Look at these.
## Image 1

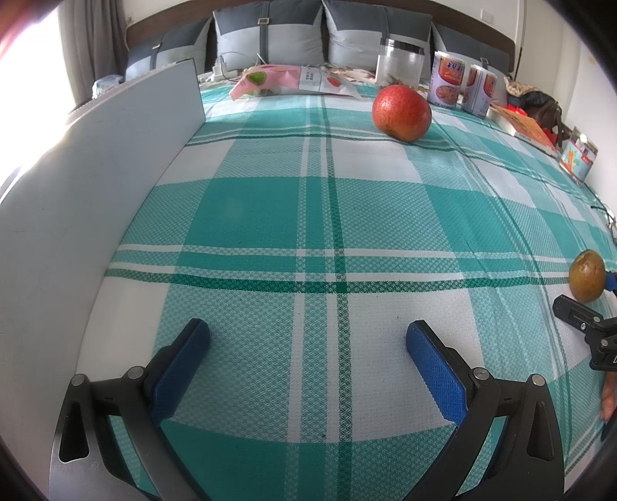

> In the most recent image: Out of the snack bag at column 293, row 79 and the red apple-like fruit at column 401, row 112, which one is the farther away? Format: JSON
{"answer": "snack bag"}
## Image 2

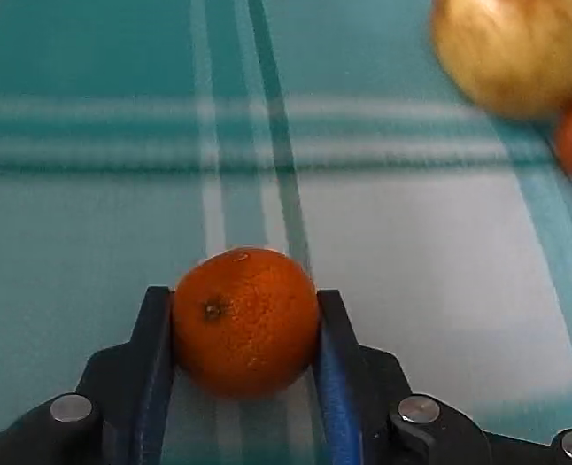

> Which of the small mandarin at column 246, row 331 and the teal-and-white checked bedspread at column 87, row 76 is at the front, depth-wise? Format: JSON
{"answer": "small mandarin"}
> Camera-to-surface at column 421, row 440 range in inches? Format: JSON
{"answer_in": 3.0}
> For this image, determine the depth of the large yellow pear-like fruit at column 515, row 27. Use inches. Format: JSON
{"answer_in": 6.0}
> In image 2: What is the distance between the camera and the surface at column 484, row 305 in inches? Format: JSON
{"answer_in": 5.9}
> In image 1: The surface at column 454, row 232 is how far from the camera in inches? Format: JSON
{"answer_in": 5.9}
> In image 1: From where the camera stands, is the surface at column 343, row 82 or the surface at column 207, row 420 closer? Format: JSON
{"answer": "surface at column 207, row 420"}
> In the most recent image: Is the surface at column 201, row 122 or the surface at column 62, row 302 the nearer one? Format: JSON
{"answer": "surface at column 62, row 302"}
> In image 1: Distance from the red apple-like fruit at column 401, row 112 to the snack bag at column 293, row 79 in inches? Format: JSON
{"answer_in": 8.4}
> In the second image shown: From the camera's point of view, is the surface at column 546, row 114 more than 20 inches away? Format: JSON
{"answer": false}
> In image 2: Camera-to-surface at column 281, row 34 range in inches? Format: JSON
{"answer_in": 7.5}
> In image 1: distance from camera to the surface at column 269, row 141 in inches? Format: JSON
{"answer_in": 8.8}
